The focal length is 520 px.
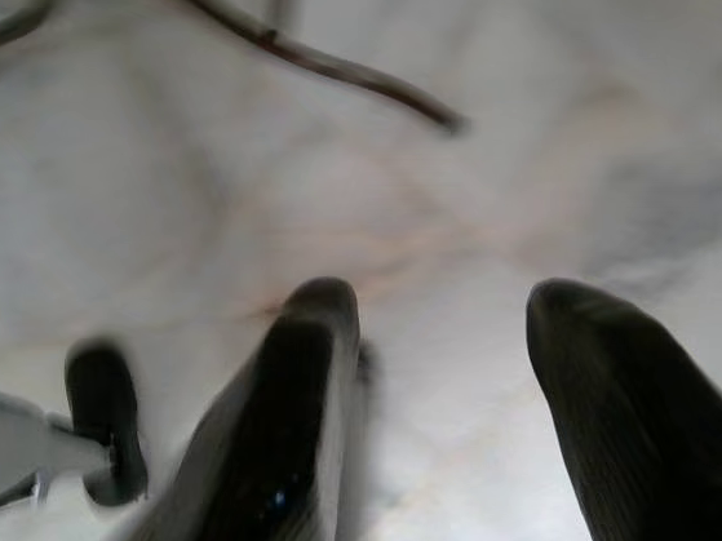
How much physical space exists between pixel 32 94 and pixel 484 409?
30.30 inches

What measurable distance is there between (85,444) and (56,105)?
1.738 feet

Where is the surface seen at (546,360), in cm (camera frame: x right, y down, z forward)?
(3.2, 1.5, 8.8)

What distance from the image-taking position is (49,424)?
0.416 m

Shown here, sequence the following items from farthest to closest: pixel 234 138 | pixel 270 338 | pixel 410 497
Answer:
pixel 234 138 → pixel 410 497 → pixel 270 338

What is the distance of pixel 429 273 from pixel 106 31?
0.596 m

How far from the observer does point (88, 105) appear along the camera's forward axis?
757mm

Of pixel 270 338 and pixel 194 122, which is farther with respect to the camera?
pixel 194 122

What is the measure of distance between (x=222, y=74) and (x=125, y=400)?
0.458 metres

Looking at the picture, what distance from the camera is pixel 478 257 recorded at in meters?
0.627

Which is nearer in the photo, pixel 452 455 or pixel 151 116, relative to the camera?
pixel 452 455

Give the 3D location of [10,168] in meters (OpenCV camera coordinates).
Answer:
(-0.503, -0.147, 0.749)

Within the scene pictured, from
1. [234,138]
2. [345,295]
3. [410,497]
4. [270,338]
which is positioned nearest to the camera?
[270,338]

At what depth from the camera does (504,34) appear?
29.27 inches

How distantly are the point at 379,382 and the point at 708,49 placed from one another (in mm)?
691

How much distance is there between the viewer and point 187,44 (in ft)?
2.463

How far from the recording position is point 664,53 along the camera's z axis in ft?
2.488

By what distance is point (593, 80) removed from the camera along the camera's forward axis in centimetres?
74.5

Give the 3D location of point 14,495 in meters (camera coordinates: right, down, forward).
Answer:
(-0.245, 0.159, 0.370)

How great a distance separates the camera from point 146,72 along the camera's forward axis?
2.473ft

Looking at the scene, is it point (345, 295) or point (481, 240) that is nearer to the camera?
point (345, 295)

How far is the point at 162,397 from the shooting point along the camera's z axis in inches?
24.74

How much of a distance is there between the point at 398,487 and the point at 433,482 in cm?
4.1
